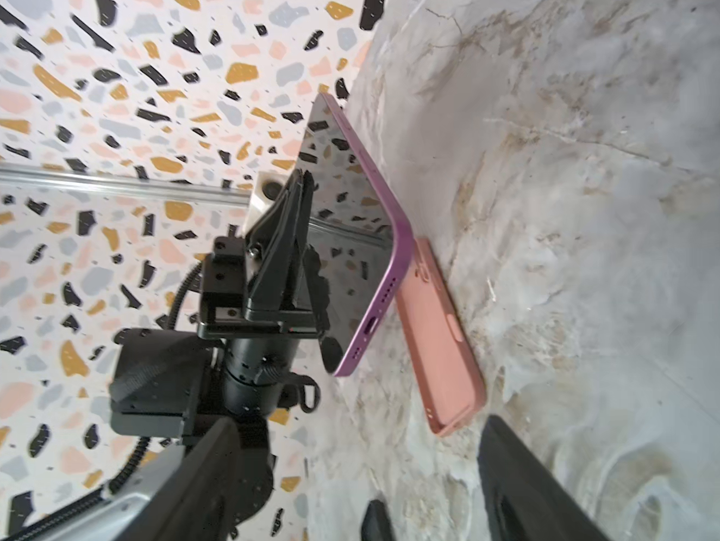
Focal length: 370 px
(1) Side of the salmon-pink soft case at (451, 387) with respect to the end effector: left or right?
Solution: right
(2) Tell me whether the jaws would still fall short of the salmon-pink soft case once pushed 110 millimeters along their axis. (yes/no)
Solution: yes
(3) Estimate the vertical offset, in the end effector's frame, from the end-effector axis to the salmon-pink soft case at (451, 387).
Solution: 147 millimeters down
